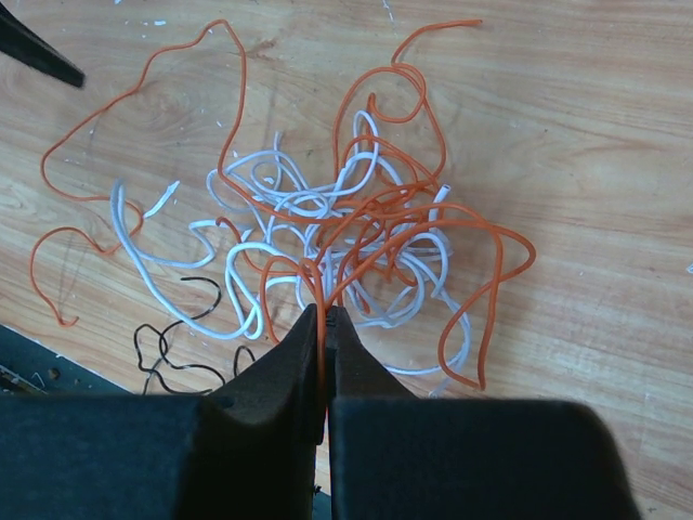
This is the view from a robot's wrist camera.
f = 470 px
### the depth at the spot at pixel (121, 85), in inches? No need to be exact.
Depth: 11 inches.

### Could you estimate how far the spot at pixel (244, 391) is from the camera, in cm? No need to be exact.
About 8 centimeters from the camera.

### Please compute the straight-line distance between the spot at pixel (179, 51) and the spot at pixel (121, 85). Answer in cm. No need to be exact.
The distance is about 5 centimeters.

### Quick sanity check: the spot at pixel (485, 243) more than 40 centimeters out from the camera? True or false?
false

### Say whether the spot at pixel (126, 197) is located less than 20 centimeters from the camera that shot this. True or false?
false

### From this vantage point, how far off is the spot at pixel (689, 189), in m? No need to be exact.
0.18 meters from the camera.

